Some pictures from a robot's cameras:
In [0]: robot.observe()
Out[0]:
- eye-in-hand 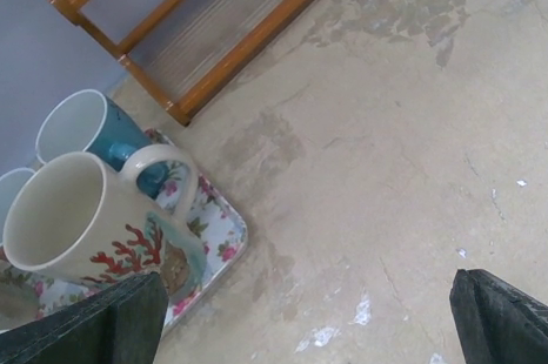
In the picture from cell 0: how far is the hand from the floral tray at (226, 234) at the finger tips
about 0.329 m
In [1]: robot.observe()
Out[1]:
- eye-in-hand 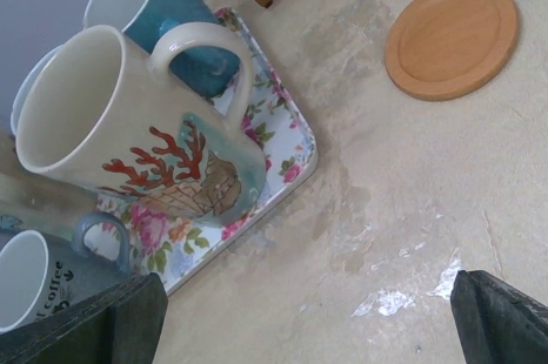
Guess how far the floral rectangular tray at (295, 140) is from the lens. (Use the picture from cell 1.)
about 0.372 m
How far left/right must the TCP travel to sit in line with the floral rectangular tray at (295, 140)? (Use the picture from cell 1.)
left 0.022 m
